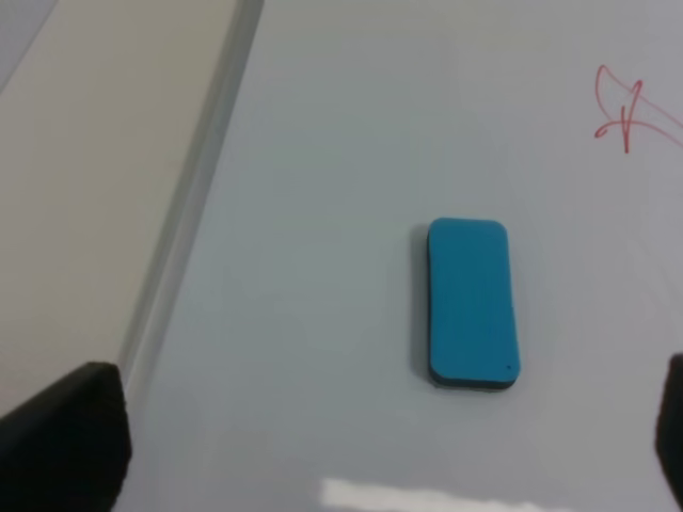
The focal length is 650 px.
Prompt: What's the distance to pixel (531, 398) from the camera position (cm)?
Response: 34.9 cm

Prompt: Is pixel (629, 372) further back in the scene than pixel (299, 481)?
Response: yes

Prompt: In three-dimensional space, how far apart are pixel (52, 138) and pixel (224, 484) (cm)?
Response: 26.0 cm

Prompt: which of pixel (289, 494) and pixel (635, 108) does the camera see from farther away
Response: pixel (635, 108)

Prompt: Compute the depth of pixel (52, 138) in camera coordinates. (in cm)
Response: 43.0 cm

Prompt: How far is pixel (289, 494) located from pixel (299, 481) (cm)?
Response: 0.7 cm

